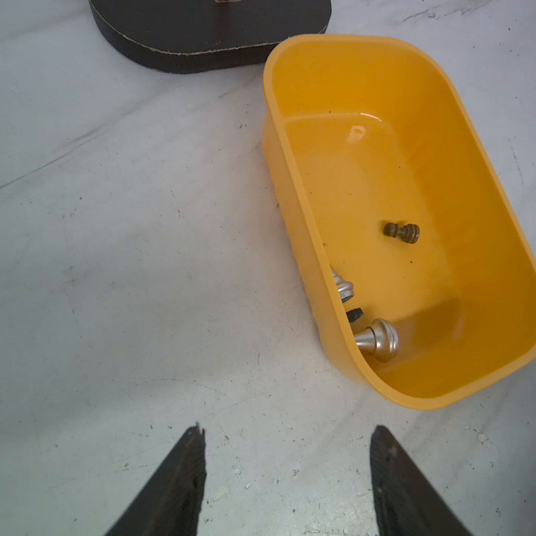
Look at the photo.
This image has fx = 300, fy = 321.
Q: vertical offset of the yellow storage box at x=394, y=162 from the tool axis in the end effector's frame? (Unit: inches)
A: 1.7in up.
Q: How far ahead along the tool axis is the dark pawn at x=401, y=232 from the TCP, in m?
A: 0.177m.
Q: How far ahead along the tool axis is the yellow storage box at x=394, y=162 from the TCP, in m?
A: 0.230m.
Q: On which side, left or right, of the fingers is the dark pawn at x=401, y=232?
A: Right.
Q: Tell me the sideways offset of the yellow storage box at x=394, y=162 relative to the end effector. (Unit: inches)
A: 4.3in to the right.
